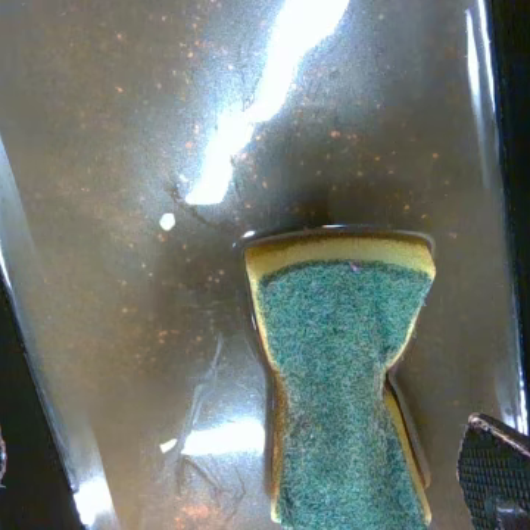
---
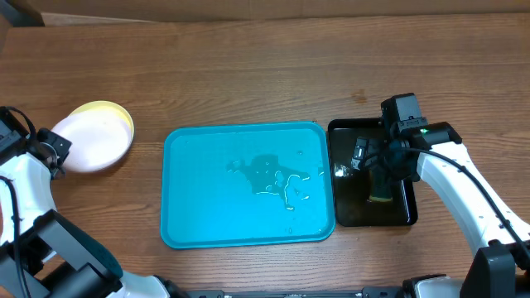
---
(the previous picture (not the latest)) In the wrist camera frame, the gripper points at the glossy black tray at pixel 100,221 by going up.
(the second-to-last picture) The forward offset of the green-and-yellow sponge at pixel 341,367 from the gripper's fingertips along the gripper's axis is 5 cm.
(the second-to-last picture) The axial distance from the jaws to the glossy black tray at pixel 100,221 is 8 cm.
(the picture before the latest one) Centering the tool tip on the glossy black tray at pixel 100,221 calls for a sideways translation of 4 cm to the left.
